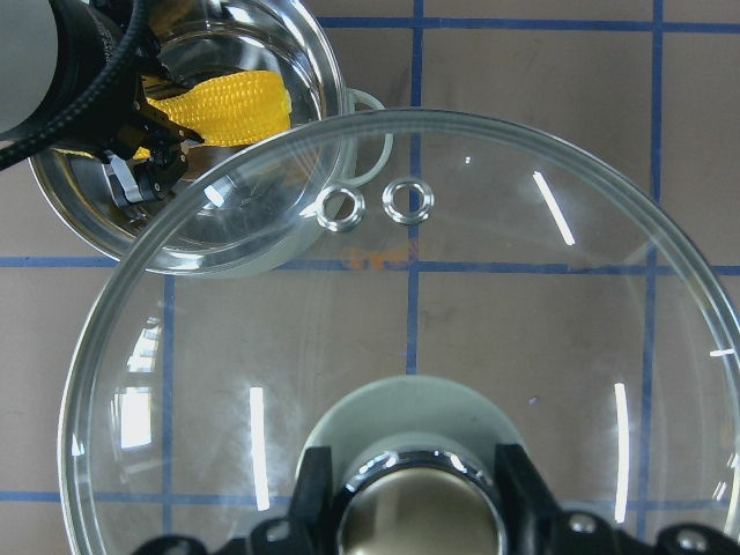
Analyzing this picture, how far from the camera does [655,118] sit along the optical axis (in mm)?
519

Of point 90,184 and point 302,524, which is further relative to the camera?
point 90,184

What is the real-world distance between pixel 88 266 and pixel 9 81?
1.121 ft

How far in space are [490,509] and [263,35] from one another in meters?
0.432

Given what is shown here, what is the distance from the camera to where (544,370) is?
522 millimetres

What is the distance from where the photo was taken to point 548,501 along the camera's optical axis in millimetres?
121

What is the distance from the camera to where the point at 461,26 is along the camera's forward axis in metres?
0.517

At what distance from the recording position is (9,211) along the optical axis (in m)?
0.526

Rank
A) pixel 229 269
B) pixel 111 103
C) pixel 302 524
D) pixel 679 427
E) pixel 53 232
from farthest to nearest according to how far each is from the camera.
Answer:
pixel 53 232, pixel 679 427, pixel 229 269, pixel 111 103, pixel 302 524

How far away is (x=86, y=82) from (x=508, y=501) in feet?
0.840

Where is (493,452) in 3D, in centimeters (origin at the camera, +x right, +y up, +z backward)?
(3.3, -5.1, -15.1)

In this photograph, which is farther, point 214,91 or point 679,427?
point 679,427

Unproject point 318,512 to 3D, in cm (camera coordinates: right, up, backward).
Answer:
(-1.3, -5.4, -12.0)

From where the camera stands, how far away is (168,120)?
0.350m

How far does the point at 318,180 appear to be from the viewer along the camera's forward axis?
0.359 m

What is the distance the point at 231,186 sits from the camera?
0.721ft

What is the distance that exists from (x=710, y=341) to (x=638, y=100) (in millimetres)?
375

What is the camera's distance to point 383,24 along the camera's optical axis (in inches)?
20.37

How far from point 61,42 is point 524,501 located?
0.261 meters

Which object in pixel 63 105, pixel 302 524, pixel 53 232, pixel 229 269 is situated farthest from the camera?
pixel 53 232

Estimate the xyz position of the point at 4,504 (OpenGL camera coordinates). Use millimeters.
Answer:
(-378, -234, -536)

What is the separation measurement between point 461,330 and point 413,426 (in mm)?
375

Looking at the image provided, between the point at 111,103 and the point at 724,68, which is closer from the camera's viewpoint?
the point at 111,103
